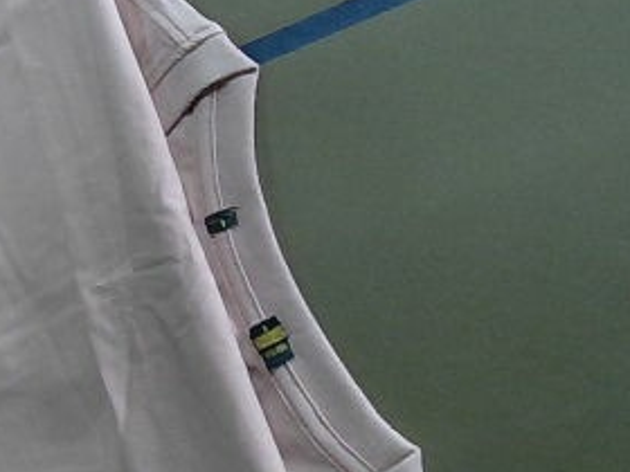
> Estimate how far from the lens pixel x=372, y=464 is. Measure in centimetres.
35.1
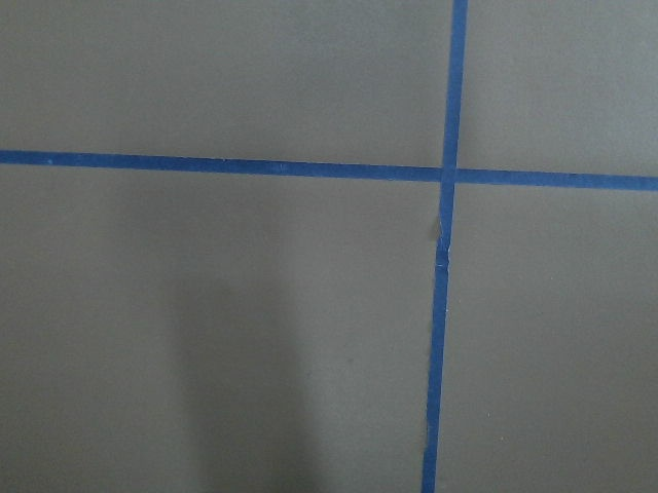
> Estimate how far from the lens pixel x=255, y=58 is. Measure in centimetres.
33.8
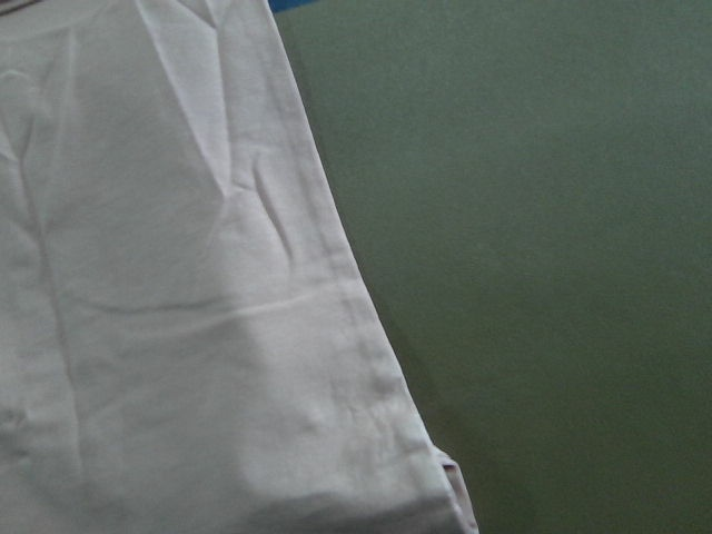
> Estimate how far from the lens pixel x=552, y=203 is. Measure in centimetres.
17.9
